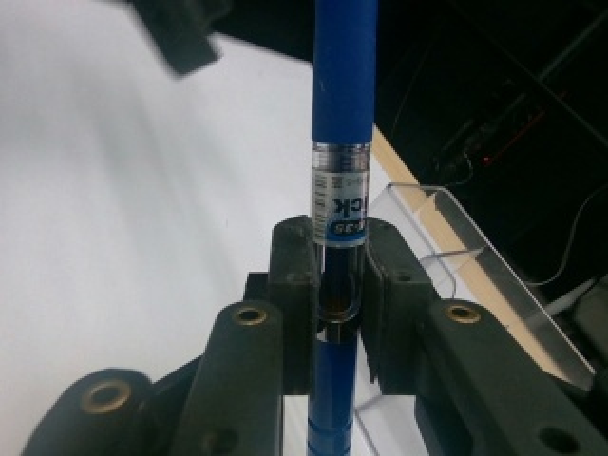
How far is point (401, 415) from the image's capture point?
0.692 ft

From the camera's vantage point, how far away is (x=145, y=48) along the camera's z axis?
37.4 centimetres

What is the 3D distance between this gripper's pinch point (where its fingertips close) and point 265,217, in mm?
198

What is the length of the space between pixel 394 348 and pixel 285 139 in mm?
341

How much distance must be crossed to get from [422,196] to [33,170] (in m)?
0.22

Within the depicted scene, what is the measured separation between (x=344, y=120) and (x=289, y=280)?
32 mm

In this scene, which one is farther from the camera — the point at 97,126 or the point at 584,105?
the point at 584,105

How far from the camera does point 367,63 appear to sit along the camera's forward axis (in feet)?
0.25

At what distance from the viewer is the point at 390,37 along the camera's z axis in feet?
4.62

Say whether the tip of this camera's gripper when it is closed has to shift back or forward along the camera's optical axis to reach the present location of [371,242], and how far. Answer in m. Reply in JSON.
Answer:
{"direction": "back", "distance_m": 0.019}

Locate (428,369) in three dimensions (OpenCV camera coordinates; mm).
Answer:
(22, 25, 72)

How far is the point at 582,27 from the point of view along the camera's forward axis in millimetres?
1612

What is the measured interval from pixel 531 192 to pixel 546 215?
0.392ft

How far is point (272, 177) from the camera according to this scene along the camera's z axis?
0.35 m

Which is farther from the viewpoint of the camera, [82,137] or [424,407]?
[82,137]

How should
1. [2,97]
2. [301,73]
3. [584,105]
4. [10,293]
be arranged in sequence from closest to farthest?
[10,293] → [2,97] → [301,73] → [584,105]

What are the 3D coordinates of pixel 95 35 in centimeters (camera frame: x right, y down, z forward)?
(-17.7, -16.4, 34.5)

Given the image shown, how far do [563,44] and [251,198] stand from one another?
1866 millimetres

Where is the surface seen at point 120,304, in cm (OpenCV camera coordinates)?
(-9.2, 3.9, 20.5)

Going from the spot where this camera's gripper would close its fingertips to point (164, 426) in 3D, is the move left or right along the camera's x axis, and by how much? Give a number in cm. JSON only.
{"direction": "left", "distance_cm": 2.7}

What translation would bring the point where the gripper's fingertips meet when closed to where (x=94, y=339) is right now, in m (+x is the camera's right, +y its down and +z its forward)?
(-0.103, 0.045, 0.075)

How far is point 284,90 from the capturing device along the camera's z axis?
0.47 meters

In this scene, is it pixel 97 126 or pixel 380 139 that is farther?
pixel 380 139

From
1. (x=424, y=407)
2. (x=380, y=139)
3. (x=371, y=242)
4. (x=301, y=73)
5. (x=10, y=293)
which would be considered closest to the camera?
(x=424, y=407)

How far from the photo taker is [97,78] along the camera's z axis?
1.019 ft

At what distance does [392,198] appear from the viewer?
20.9 centimetres

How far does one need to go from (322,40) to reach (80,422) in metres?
0.07
